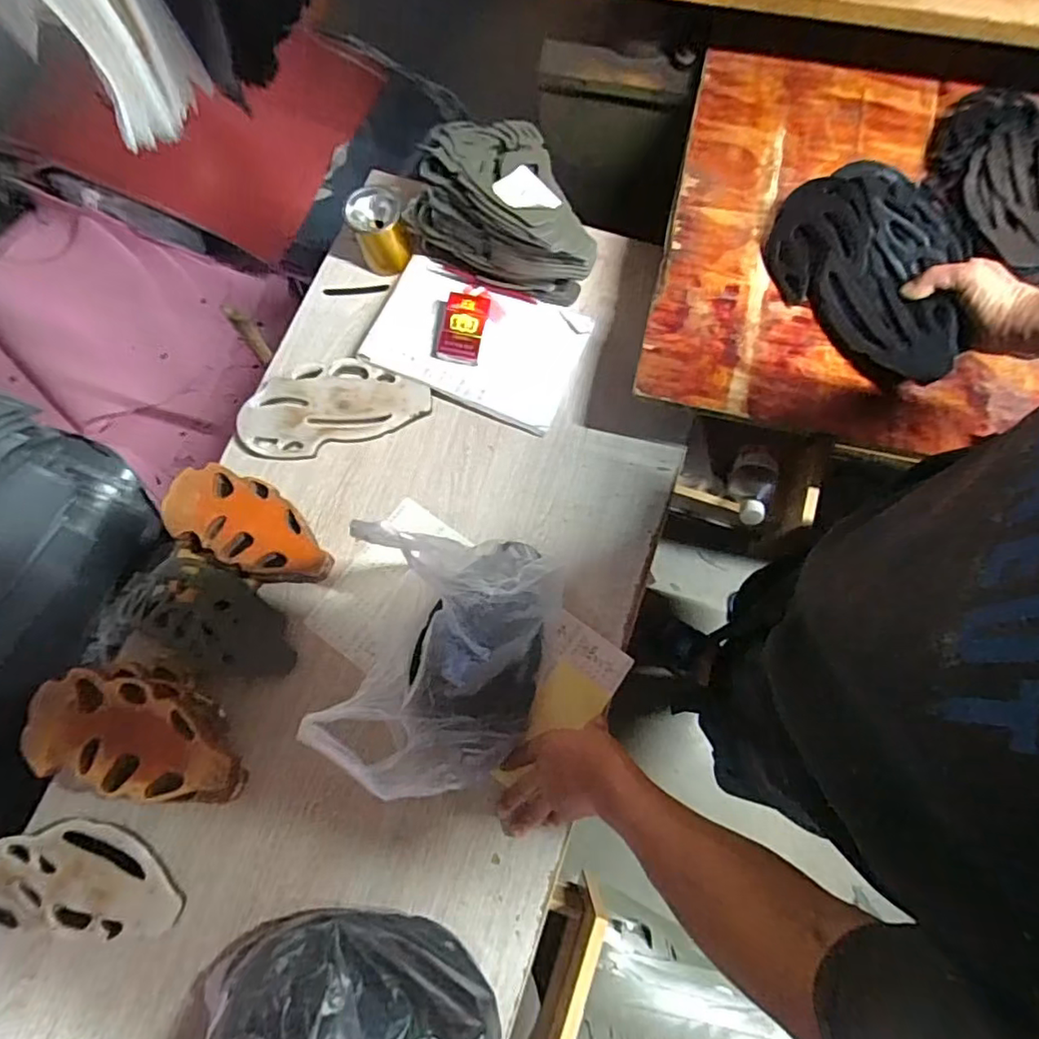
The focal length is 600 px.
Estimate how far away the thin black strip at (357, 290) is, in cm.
85.6
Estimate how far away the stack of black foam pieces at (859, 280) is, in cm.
63.6
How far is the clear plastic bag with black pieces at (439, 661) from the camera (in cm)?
57.3
